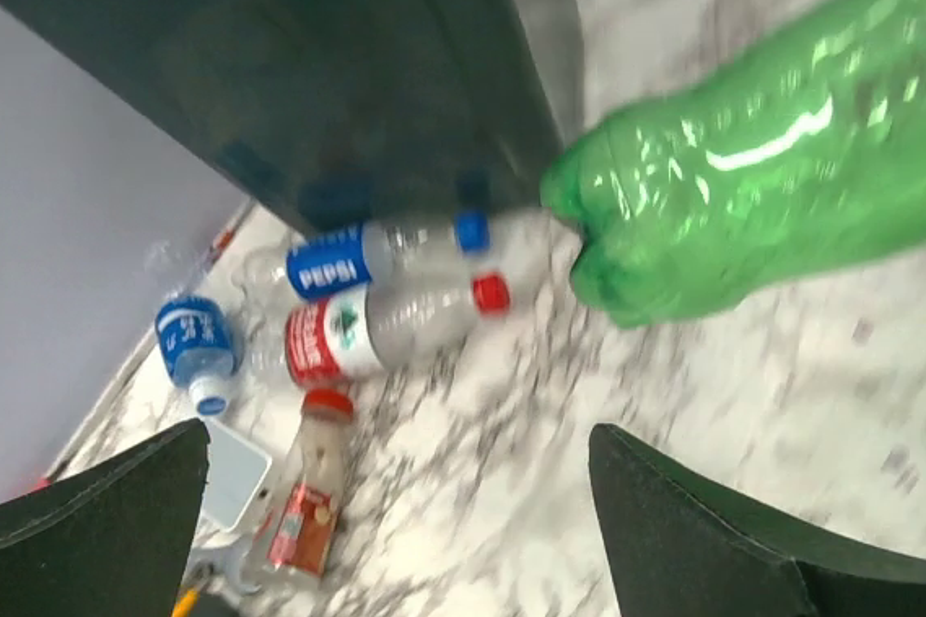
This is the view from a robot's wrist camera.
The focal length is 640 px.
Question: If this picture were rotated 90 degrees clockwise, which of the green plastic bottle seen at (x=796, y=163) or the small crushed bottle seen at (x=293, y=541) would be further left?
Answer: the small crushed bottle

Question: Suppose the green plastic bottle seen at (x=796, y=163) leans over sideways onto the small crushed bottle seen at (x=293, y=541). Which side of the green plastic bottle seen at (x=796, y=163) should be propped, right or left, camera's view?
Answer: left

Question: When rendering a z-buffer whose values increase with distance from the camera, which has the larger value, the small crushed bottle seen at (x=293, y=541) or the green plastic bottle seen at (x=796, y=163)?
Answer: the small crushed bottle

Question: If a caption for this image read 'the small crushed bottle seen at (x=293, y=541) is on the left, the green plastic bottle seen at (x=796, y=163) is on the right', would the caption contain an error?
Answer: no

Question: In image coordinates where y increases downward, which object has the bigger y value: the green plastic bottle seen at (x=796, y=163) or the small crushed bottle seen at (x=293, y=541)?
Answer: the small crushed bottle

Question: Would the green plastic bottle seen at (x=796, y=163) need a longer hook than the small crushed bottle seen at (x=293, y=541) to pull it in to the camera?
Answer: no

